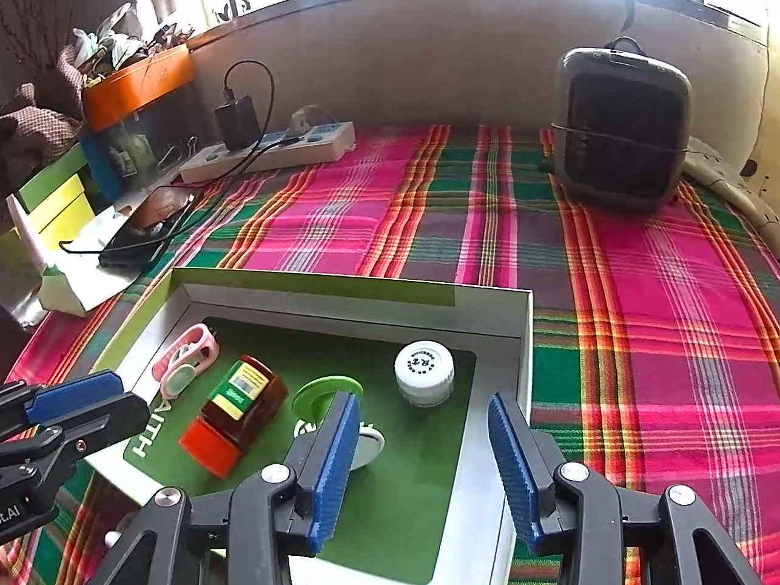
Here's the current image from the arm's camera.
Q1. If a laser dot intended for the white bottle located at (x=424, y=372) fell on the jar, would the dot be off to the left or right of where it should be?
(A) left
(B) right
A1. (A)

Q2. Does dragging the jar rightward take it away from the middle of the image?
(A) yes
(B) no
A2. (B)

Q3. To tow the grey heater closer to the centre of the photo, which side of it should the rope be tied to, left or right?
(A) right
(B) left
A3. (B)

Q4. If the image is revealed gradually from the bottom up, which of the grey heater or the white bottle located at (x=424, y=372) appears last?
(A) the white bottle
(B) the grey heater
A4. (B)

Q5. Which way would a fan aimed from the grey heater at the white bottle located at (x=424, y=372) push the air, right or left as seen by the camera?
(A) left
(B) right
A5. (A)

Q6. Scanning the photo bottom row first and moving up, which gets encountered later, the white bottle located at (x=424, y=372) or the grey heater?
(A) the white bottle
(B) the grey heater
A6. (B)

